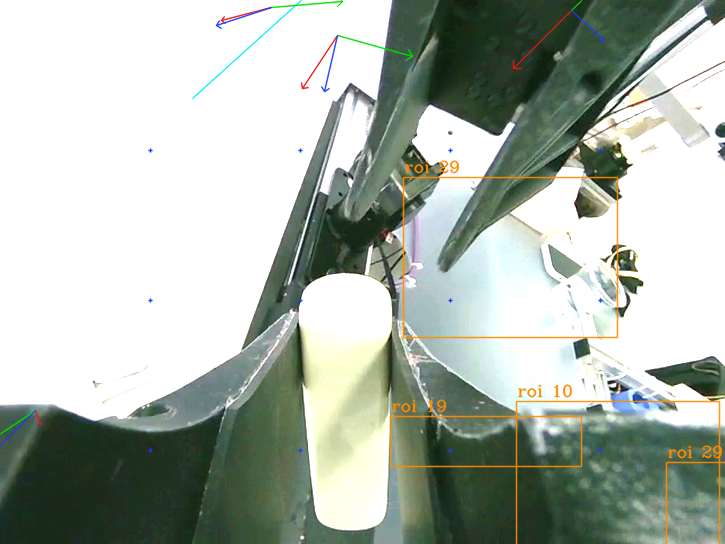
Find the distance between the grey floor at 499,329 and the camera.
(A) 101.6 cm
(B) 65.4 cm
B
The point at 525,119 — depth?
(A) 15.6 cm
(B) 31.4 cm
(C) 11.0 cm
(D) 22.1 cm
A
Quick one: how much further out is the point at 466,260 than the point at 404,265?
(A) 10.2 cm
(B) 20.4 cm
A
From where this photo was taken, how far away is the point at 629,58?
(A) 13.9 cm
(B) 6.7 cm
A
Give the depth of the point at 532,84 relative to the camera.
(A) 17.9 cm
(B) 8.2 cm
A
